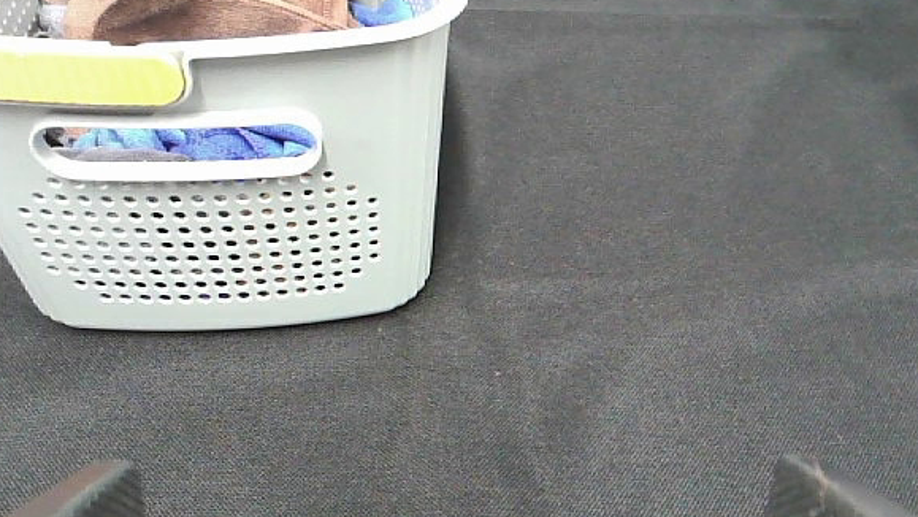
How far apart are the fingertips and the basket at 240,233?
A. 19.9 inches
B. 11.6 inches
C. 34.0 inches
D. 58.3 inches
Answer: B
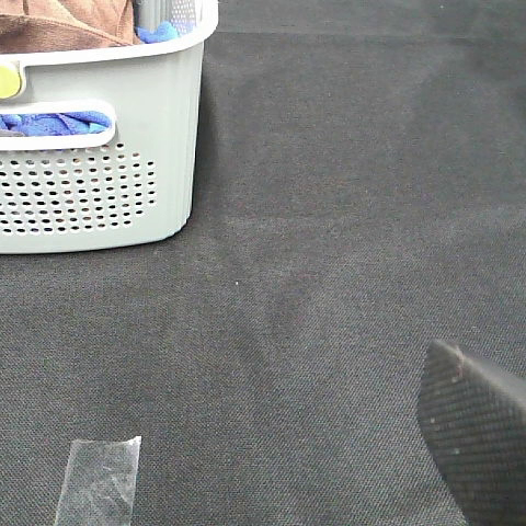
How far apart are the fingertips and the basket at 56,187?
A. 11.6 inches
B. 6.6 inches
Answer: A
